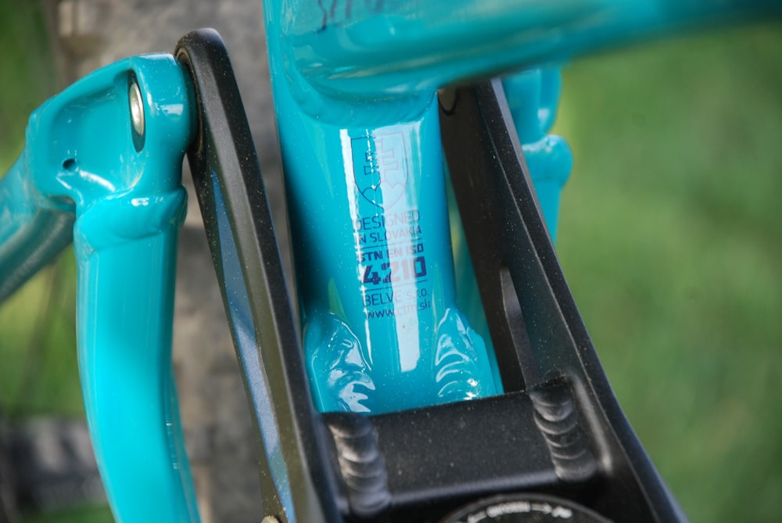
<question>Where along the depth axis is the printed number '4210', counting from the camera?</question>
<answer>roughly 311 mm</answer>
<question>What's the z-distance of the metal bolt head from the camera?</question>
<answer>roughly 312 mm</answer>
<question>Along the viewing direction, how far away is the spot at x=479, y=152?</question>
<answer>roughly 332 mm</answer>
